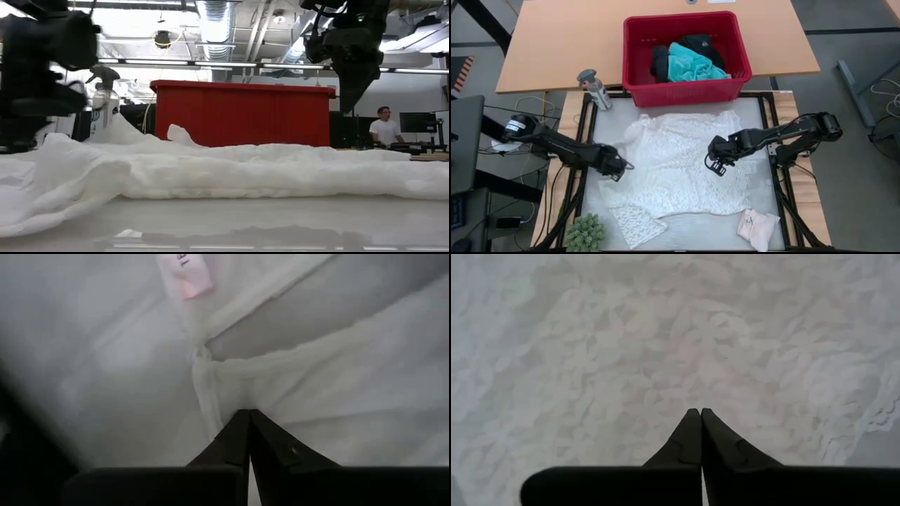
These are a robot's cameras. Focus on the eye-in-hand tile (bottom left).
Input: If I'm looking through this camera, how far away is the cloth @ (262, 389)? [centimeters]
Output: It's roughly 10.7 centimeters from the lens.
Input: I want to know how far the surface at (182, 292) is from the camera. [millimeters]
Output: Maybe 99 millimeters.
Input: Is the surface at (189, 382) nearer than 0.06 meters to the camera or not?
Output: no
